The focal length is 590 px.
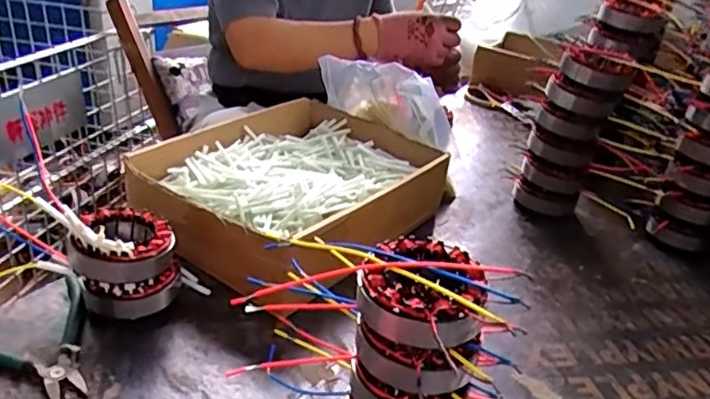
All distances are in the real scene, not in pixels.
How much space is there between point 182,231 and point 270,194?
101 millimetres

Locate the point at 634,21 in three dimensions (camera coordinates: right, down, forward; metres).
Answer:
(0.400, -0.255, 0.850)

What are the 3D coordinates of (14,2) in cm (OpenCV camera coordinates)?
(-82.9, -47.9, 144.4)

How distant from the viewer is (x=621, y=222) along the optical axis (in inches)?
32.17

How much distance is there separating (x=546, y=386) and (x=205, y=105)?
2.850 ft

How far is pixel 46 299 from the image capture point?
0.56m

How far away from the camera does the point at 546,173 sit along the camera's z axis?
0.80 meters

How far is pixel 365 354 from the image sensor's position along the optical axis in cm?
43.0

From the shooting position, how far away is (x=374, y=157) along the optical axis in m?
0.78

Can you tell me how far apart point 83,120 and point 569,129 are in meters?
1.11

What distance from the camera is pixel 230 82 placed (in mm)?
1096

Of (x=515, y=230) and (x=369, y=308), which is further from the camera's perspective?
(x=515, y=230)

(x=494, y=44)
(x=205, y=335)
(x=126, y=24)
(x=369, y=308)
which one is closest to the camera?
(x=369, y=308)

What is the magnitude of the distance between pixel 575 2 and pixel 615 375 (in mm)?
1196

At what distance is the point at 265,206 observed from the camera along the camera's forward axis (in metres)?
0.60

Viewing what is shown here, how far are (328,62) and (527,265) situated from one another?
37.0cm

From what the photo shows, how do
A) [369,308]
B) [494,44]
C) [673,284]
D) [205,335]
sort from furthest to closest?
[494,44] → [673,284] → [205,335] → [369,308]

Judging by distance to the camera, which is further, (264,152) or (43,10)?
(43,10)

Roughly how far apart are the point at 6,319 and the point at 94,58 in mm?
909

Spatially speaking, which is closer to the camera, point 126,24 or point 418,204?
point 418,204

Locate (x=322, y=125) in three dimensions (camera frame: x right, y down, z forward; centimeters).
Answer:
(-4.6, -10.4, 82.9)

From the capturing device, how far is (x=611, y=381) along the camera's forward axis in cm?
54.9

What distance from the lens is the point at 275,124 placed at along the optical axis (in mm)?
802
